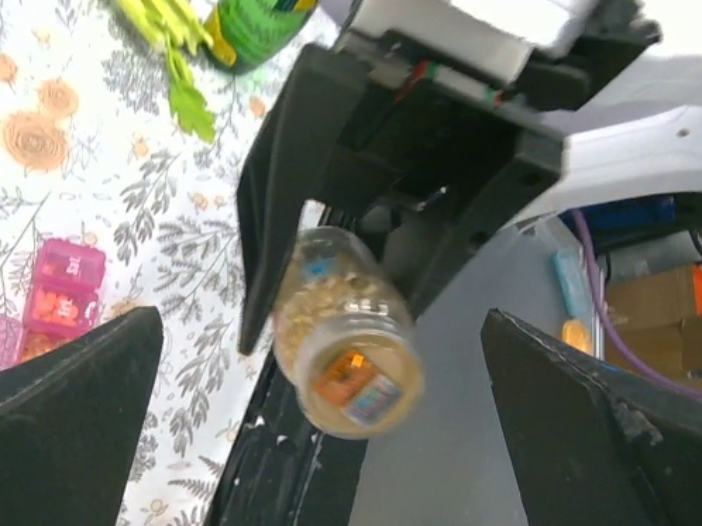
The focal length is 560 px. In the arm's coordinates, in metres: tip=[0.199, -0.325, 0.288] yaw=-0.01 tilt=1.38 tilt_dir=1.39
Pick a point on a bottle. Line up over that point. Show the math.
Bottle: at (268, 6)
Spot straight below the gripper: (29, 425)
Error right in the picture ≈ 0.082 m
Error up in the picture ≈ 0.328 m
Picture right, in the arm's axes = (cos(yaw), sin(yaw)) = (cos(-0.01), sin(-0.01)) = (1.000, -0.010)
Picture up, in the arm's axes = (-sin(yaw), cos(yaw)) = (0.010, 1.000)
Move = error right × picture right + error up × picture up = 0.082 × (1.000, -0.010) + 0.328 × (0.010, 1.000) = (0.085, 0.327) m
Goal = tip + move = (0.199, -0.325) + (0.085, 0.327) = (0.284, 0.002) m
Length of the move = √(0.085² + 0.327²) = 0.338 m
Lined up before moving (within 0.02 m)? 0.338 ≥ 0.02, so no
